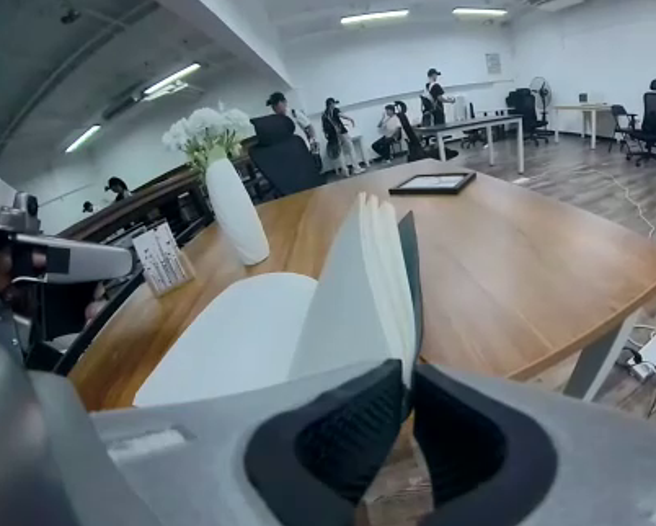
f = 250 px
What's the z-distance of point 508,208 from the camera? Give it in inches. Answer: About 14.3 in
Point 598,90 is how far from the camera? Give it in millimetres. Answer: About 1985 mm
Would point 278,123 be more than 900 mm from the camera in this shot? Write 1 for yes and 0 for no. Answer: 1
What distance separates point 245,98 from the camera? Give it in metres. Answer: About 4.684 m
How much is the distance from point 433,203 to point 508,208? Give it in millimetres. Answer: About 168 mm
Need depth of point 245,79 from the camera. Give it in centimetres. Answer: About 448.9 cm
